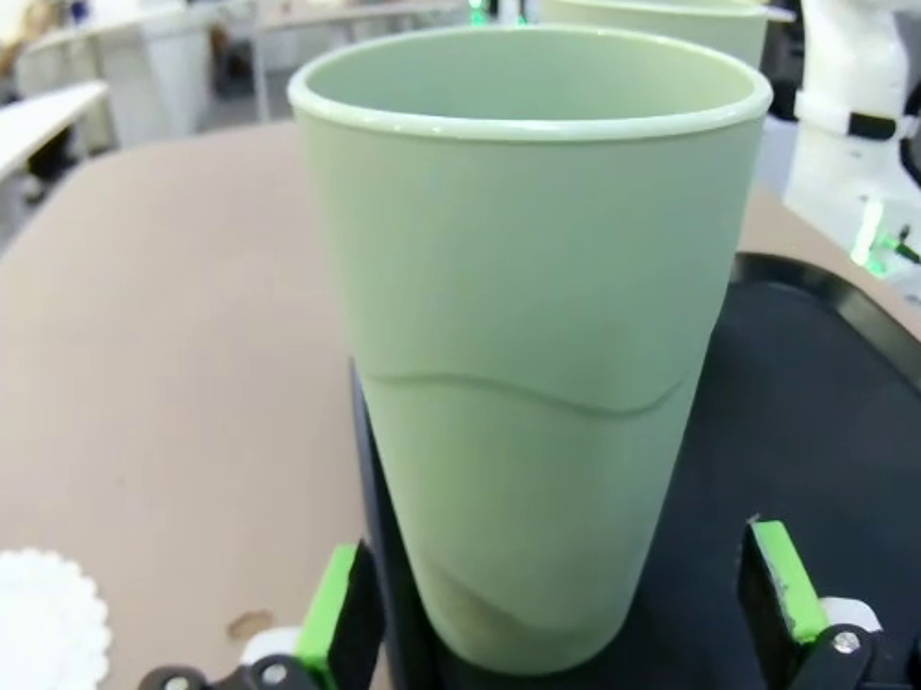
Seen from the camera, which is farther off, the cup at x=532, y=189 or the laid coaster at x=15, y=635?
The laid coaster
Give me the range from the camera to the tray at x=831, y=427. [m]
Roughly 0.260 meters
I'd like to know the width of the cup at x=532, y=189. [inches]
Roughly 2.7 inches
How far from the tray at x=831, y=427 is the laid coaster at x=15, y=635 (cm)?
Roughly 32.7 centimeters
